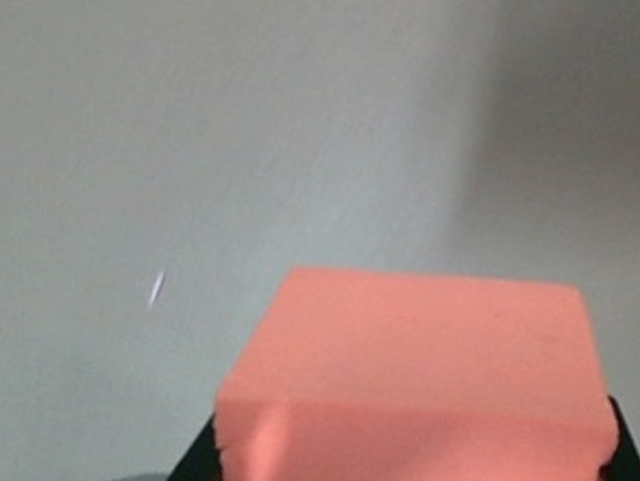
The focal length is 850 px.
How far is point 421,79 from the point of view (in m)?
0.291

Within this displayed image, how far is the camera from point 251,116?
0.309 m

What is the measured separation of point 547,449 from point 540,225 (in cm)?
18.3

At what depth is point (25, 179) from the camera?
1.104ft

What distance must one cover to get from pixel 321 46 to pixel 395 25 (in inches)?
1.08

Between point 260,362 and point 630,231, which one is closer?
point 260,362

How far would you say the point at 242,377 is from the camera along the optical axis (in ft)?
0.433

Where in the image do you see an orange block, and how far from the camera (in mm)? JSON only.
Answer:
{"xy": [408, 471], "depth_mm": 126}

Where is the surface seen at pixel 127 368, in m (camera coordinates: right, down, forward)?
(-0.072, 0.048, 0.349)

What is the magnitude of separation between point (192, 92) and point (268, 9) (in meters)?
0.041

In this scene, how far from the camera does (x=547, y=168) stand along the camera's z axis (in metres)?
0.289

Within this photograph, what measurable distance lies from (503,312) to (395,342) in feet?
0.078

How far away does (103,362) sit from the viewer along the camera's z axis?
1.150ft

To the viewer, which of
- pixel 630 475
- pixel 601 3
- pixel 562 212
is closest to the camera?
pixel 630 475

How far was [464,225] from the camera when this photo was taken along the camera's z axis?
30.2cm

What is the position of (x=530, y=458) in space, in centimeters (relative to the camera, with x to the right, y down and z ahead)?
(3.0, 3.1, 12.3)

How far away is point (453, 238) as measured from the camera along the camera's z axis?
304 millimetres

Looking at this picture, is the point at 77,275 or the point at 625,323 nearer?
the point at 625,323
